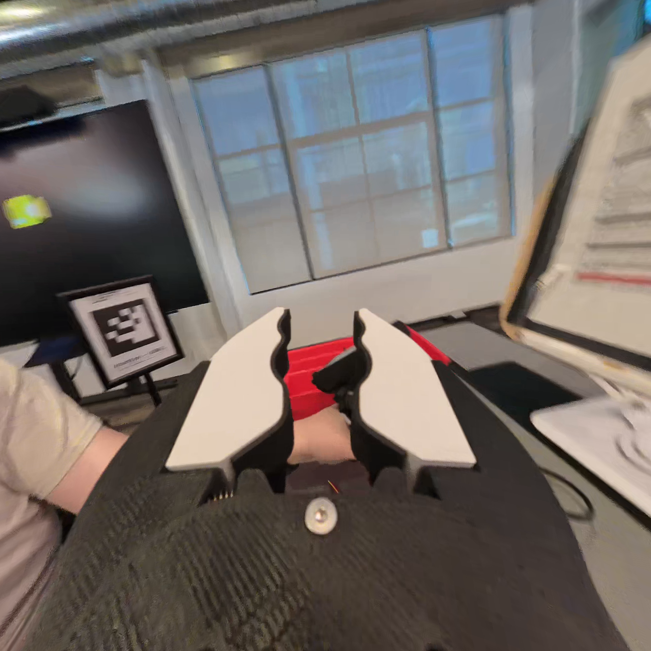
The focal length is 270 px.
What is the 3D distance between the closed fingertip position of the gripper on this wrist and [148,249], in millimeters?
1595

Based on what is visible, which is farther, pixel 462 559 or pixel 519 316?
pixel 519 316

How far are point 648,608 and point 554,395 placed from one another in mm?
287

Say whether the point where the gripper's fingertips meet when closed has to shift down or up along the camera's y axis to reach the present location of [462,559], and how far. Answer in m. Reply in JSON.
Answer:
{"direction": "down", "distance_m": 0.045}

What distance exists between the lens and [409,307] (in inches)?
121.83

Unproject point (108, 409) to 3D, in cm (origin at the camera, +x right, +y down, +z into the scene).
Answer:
(-204.1, 79.0, 257.1)

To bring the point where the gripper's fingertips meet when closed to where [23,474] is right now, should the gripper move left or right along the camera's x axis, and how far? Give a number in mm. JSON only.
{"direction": "left", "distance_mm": 350}

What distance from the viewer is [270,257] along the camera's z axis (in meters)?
2.936

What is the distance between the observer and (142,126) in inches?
49.92

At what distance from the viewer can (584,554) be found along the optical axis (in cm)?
23.6

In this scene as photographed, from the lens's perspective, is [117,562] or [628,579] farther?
[628,579]

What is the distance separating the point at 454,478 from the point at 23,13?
3217mm

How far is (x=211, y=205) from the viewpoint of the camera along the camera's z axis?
2.717 m

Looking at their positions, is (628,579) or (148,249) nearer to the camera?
(628,579)

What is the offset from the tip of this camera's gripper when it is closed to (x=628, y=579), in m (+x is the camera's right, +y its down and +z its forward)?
(0.240, 0.207, 0.070)

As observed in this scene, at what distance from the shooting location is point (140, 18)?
177.8 cm

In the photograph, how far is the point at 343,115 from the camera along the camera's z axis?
267.6 cm

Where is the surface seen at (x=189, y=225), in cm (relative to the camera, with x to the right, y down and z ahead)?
(-121.1, -89.3, 243.5)

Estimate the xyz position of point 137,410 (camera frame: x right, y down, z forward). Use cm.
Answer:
(-171.7, 77.4, 249.0)

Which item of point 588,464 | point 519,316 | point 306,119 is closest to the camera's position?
point 588,464

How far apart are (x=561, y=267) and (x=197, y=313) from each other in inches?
112.53

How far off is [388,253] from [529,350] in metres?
2.577

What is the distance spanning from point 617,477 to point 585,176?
327 mm

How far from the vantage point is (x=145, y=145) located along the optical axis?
1.289 m

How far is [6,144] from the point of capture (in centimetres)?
125.8

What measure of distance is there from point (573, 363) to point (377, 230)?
2.890 metres

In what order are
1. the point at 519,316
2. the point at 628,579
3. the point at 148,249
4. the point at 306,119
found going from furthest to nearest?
1. the point at 306,119
2. the point at 148,249
3. the point at 519,316
4. the point at 628,579
